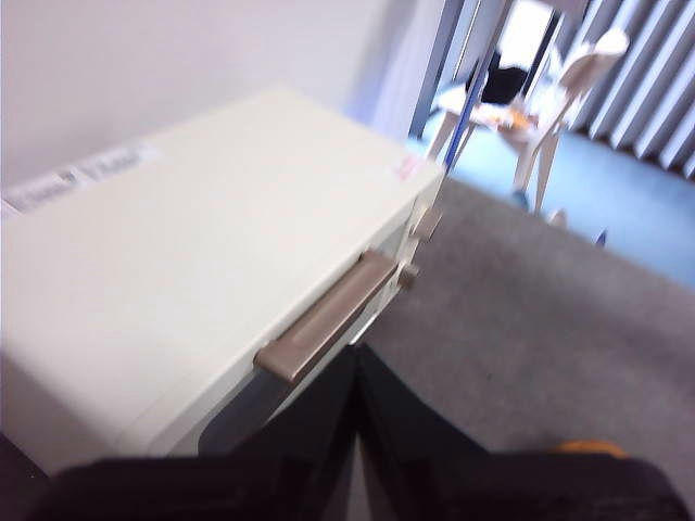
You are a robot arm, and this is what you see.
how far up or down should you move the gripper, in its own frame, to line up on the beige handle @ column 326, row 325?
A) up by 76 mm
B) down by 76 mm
B) down by 76 mm
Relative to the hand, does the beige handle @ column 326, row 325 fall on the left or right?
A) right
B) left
B) left
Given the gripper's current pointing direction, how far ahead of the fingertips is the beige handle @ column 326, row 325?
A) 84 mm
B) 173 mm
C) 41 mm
B) 173 mm
